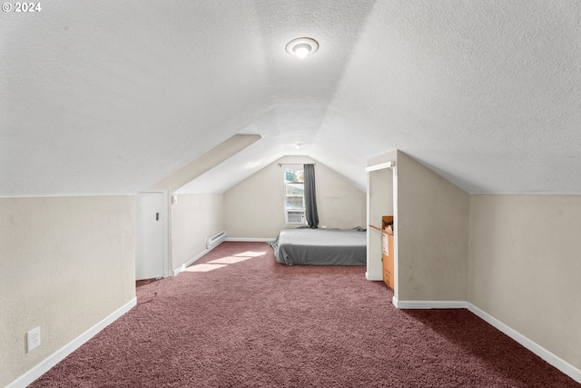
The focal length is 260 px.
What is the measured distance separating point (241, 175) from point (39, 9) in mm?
5067

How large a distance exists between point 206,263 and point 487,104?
4.24 meters

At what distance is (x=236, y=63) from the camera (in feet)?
4.93

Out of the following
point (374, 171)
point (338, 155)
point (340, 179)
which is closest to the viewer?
point (374, 171)

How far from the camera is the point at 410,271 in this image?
2.74m

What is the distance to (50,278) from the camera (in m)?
1.85

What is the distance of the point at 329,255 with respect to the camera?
4312 mm

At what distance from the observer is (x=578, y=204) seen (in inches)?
67.1

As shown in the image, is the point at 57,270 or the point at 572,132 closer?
the point at 572,132

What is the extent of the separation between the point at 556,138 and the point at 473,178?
107 cm

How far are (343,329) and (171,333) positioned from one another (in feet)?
4.95

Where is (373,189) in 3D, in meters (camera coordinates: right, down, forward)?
(1.17, -0.06, 3.64)

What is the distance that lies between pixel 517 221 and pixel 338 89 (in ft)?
6.07

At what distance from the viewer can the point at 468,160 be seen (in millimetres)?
2029

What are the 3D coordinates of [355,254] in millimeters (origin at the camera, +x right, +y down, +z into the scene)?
(1072, 1005, 4285)

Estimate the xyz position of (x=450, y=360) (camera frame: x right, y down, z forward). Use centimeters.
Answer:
(117, 121, 189)

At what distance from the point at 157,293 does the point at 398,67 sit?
11.0 feet

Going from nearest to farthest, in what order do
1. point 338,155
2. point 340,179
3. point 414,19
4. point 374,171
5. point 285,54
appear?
point 414,19, point 285,54, point 374,171, point 338,155, point 340,179

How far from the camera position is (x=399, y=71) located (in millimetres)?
1450

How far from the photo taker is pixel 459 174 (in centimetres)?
239

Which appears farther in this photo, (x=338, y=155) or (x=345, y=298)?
(x=338, y=155)

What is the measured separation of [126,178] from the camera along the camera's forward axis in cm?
235

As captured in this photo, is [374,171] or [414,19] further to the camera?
[374,171]
